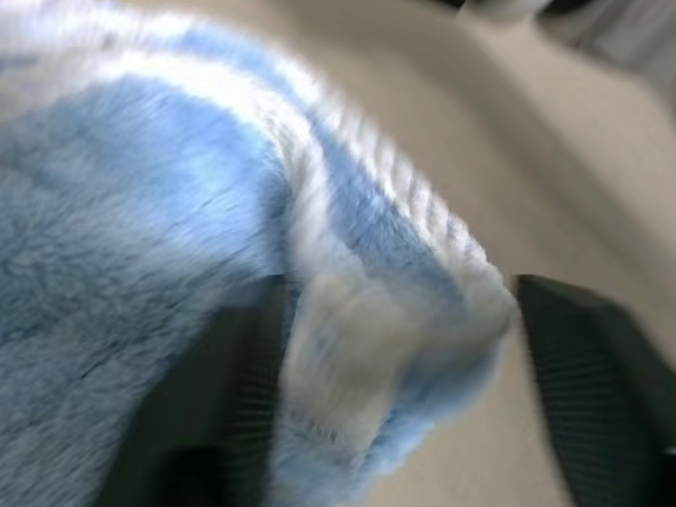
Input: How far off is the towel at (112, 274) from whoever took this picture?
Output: 0.090 meters.
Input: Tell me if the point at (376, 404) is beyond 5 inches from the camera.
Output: No.
